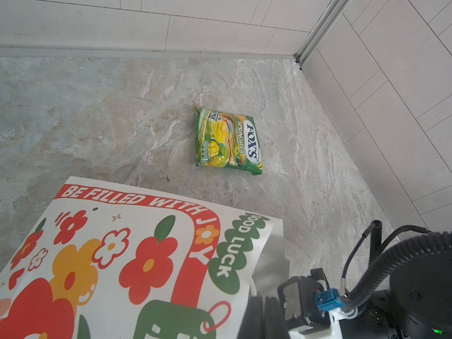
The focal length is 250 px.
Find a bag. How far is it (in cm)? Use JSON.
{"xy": [226, 137], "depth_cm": 50.3}
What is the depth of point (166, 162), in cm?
46.1
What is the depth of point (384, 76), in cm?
68.1
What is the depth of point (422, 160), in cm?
65.3
